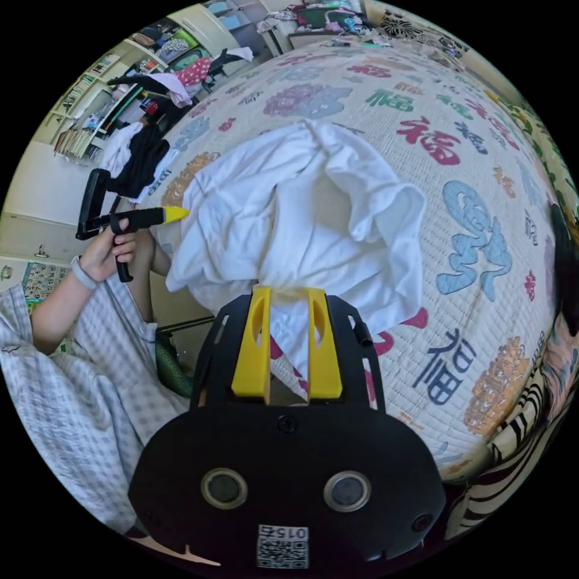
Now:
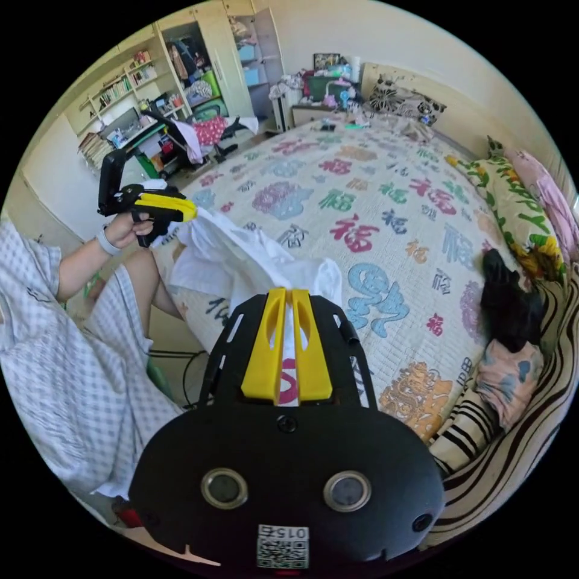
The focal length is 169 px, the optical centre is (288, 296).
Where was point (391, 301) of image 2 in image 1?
[496, 245]
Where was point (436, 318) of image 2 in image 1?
[531, 276]
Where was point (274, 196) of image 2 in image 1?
[294, 98]
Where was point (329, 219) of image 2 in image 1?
[389, 118]
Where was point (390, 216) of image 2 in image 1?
[464, 129]
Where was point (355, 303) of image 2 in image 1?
[460, 243]
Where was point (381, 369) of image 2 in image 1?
[483, 348]
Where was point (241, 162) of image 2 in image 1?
[238, 82]
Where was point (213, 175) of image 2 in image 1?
[204, 104]
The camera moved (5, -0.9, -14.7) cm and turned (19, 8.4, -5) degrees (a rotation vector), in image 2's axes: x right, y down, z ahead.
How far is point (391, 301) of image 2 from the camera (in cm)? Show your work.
Same point in image 1: (496, 245)
Lens distortion: too large to triangulate
Depth ~ 30.5 cm
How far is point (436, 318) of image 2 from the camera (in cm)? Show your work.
Same point in image 1: (531, 276)
Lens distortion: too large to triangulate
Depth ~ 27.7 cm
